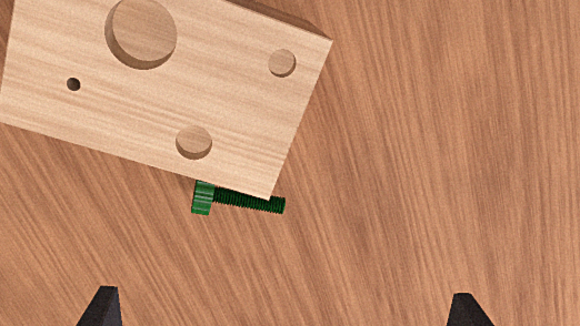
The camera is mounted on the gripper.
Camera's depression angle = 67 degrees
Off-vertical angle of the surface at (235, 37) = 90 degrees
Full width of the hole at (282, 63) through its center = 9 millimetres
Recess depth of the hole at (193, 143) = 7 millimetres
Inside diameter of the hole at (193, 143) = 12 millimetres
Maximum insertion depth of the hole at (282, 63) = 5 millimetres
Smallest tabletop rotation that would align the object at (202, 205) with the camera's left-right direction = 14 degrees
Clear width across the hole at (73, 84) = 4 millimetres
